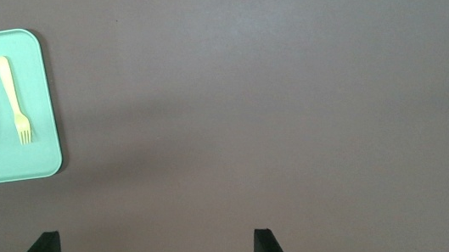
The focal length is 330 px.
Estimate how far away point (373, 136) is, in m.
0.582
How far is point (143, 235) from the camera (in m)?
0.620
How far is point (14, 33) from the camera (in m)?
0.563
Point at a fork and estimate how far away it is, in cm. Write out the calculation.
Location: (2, 64)
Opposite edges: (0, 56), (28, 142)
Apparent span = sqrt((28 - 0)^2 + (142 - 56)^2) = 90 px
Actual span ≈ 15.9 cm
Distance from the camera = focal length * actual span / apparent span = 330 * 15.9 / 90 = 58.3 cm
